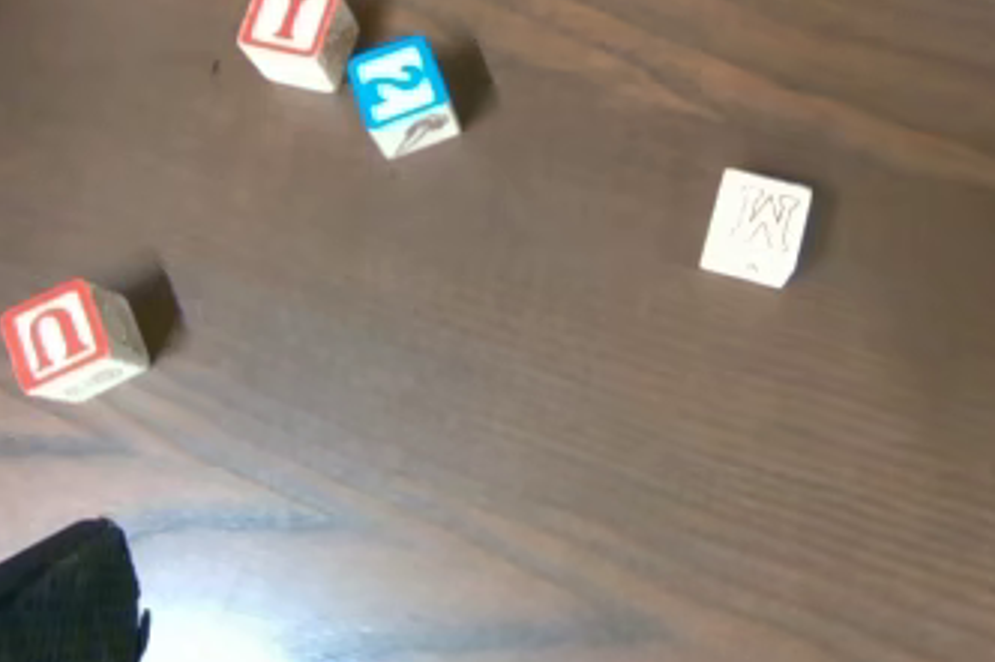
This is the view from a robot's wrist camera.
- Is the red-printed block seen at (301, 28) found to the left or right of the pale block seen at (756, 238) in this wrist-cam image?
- Left.
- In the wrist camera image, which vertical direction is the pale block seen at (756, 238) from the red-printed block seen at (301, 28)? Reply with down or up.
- Down.
